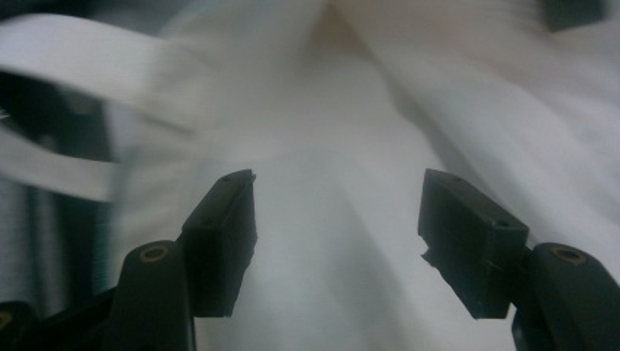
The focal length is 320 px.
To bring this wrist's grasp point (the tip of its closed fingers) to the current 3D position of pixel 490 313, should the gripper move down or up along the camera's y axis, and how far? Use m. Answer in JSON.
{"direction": "down", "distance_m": 0.026}

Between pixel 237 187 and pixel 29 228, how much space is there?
0.739 feet

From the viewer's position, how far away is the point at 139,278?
0.058 m

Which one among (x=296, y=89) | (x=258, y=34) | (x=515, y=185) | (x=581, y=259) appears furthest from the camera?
(x=258, y=34)

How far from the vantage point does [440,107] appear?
19.7cm

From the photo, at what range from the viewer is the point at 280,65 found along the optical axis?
221 mm

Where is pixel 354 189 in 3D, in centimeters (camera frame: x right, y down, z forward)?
(2.5, 0.8, 17.7)

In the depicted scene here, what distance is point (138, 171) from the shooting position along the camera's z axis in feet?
0.642

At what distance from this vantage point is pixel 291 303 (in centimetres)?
15.5

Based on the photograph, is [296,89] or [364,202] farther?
[296,89]

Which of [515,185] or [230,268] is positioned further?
[515,185]

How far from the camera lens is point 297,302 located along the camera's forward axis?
155 millimetres

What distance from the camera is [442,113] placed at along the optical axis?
0.640 ft

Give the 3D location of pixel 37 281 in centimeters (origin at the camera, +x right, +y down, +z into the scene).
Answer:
(-17.8, 7.0, 20.6)

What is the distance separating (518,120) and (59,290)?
31.5cm

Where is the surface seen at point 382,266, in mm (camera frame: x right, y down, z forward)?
(36, 46, 159)

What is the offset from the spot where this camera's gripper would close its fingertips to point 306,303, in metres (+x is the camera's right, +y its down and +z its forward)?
(-0.010, 0.056, 0.042)

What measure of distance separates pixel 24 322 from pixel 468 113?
212 mm

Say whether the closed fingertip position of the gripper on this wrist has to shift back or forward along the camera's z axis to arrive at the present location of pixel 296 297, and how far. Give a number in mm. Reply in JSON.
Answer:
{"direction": "forward", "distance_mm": 43}

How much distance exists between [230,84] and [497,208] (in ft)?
0.617

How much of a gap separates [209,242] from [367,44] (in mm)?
194

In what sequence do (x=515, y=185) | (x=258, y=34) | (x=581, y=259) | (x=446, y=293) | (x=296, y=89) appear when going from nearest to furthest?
(x=581, y=259) → (x=446, y=293) → (x=515, y=185) → (x=296, y=89) → (x=258, y=34)

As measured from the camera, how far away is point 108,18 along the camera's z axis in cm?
26.1

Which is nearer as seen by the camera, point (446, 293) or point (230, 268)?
point (230, 268)

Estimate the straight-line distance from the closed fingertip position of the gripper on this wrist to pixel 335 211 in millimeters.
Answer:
62

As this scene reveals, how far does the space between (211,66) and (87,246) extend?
0.162m

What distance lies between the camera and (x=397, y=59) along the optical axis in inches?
8.40
